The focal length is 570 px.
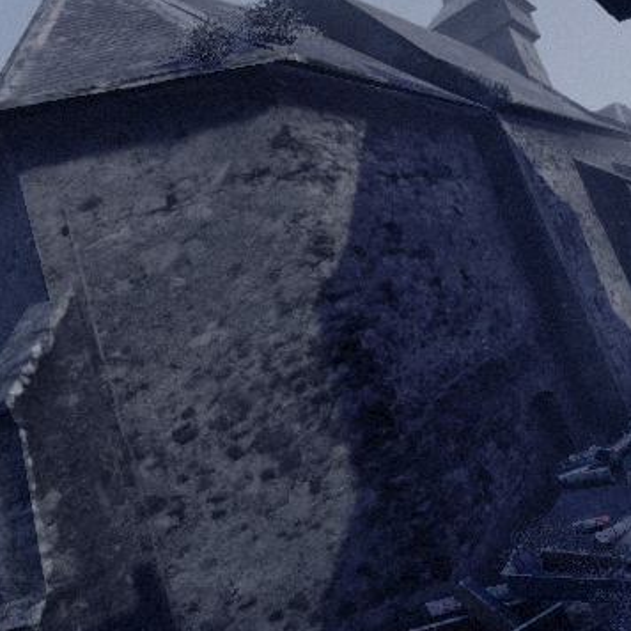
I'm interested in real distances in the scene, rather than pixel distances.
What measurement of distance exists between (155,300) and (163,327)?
33cm

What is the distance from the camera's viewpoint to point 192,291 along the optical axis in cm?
693

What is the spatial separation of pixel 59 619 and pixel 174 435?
6.03 ft

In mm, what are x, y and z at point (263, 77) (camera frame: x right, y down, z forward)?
(-703, -3212, 7238)

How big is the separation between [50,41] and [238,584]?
7432 mm

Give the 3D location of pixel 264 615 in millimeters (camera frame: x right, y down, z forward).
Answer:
(-503, 3100, 6720)

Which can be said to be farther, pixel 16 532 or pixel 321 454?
pixel 321 454

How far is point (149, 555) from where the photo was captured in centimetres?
667

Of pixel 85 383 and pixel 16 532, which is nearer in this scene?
pixel 16 532

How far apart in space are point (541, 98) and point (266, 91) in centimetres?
1434

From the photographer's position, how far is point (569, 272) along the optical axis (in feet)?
36.6

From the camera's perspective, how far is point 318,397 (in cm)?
695

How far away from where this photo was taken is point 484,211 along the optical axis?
10.8 meters

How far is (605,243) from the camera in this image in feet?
44.8

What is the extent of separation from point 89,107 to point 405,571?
6674 millimetres

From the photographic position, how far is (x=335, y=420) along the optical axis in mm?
6947

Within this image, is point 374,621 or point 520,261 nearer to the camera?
point 374,621

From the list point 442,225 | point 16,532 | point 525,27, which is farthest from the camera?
point 525,27

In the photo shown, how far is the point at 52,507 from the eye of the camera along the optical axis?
591cm

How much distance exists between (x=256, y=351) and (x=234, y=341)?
0.28 meters

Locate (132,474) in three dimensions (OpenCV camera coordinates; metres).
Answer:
(-1.97, 1.65, 6.72)

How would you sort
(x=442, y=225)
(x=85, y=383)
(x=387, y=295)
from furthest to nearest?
(x=442, y=225), (x=387, y=295), (x=85, y=383)

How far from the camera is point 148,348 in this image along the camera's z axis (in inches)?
269
